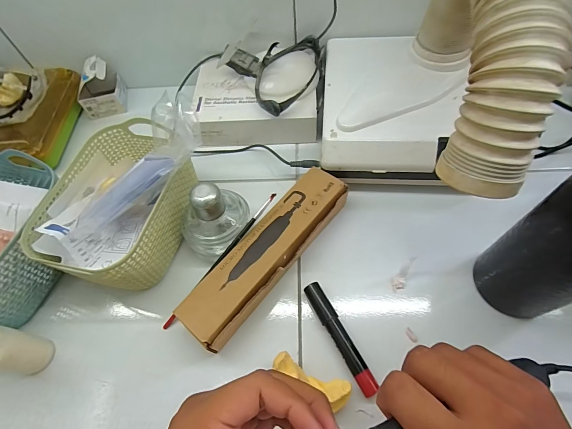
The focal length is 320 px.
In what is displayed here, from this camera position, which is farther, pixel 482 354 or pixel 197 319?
pixel 197 319

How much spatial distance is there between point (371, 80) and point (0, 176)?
1.457ft

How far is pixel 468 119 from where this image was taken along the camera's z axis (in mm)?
232

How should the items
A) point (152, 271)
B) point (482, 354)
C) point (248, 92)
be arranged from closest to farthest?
point (482, 354), point (152, 271), point (248, 92)

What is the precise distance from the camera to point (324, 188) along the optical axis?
346 mm

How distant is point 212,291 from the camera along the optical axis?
0.298 m

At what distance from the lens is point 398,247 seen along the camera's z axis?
343 millimetres

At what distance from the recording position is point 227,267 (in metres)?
0.311

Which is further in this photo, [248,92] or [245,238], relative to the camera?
[248,92]

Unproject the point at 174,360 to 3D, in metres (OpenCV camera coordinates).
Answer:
(-0.107, 0.141, 0.307)

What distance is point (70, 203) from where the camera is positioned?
338mm

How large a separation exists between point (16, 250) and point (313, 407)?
11.68 inches

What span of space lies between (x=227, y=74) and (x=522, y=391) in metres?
0.450

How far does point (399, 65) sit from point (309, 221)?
0.744 ft

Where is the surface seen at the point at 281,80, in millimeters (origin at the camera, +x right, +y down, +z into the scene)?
(-5, -176, 420)

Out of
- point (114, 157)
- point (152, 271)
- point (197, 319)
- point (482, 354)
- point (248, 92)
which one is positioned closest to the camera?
point (482, 354)

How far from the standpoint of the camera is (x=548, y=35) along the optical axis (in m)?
0.199

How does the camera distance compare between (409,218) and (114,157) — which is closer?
(409,218)

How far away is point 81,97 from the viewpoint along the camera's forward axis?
18.55 inches

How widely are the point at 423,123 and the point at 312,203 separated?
14.6 cm

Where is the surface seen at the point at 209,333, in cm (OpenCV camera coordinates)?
(-6.7, 10.4, 27.8)

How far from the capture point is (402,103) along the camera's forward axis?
357mm

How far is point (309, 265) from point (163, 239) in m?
0.154
